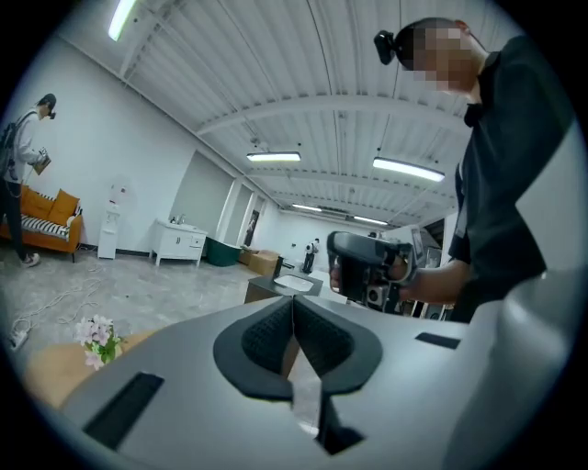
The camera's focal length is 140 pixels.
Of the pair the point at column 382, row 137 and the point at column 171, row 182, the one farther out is the point at column 171, row 182.
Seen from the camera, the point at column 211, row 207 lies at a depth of 3.49m.
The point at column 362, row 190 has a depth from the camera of 3.43m.
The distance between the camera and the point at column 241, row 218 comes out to 4.76m.
